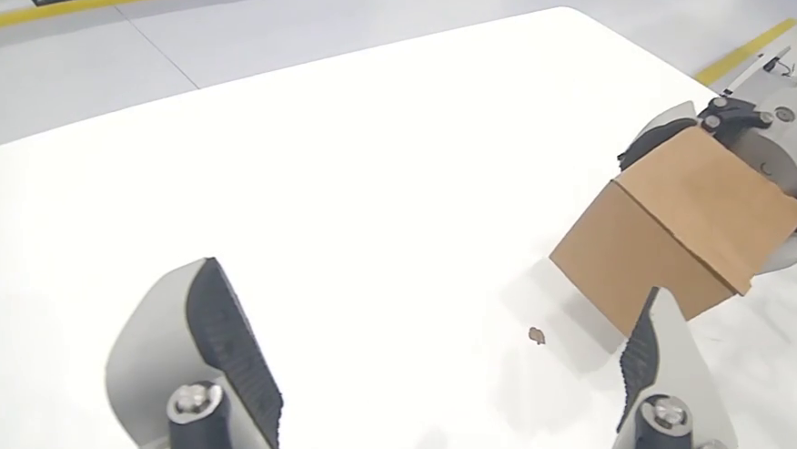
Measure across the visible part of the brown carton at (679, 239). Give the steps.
Physical span ≈ 8.3 cm
Endpoints: (611, 181), (742, 293)
Span in the image = √((742 - 611)² + (293 - 181)²) = 172 px
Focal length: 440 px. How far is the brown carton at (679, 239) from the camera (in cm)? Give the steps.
Depth = focal length · physical span / span in the image = 440 · 8.3 / 172 = 21.2 cm
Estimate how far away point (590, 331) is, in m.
0.311
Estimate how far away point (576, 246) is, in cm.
27.0
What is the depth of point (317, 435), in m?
0.227
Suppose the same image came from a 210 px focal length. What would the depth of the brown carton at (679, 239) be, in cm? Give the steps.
Depth = focal length · physical span / span in the image = 210 · 8.3 / 172 = 10.1 cm
